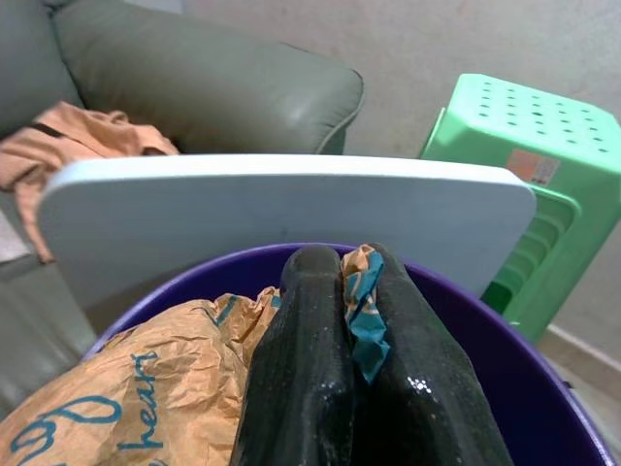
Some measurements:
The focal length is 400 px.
Please determine how far apart the crumpled brown paper wrapper at [145, 389] and the point at [116, 216] are. (in meters) Answer in a sentence. The point at [116, 216] lies at a distance from the crumpled brown paper wrapper at [145, 389] of about 0.205 m.
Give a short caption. A gripper pinches a scrap of printed brown paper above a purple round container.
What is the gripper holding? A small crumpled piece of brown and blue paper
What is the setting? It is an indoor room with a padded sofa, a plain wall and a plastic stool.
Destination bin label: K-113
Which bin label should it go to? It should go to the bin labelled K-113.
